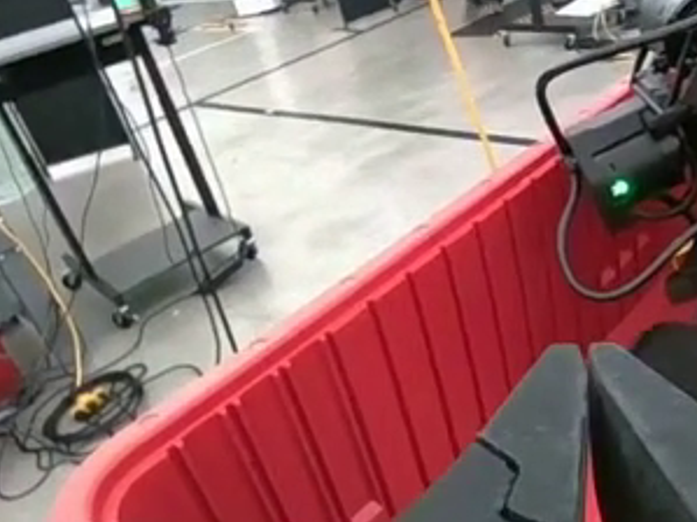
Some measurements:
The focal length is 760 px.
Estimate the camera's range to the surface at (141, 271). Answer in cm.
290.9 centimeters
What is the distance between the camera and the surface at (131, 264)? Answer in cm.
299.6 centimeters
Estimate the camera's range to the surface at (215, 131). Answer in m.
4.656 meters
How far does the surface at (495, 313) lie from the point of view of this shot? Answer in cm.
50.2 centimeters
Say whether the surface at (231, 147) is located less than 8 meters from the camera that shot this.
yes
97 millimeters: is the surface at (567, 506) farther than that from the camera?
no
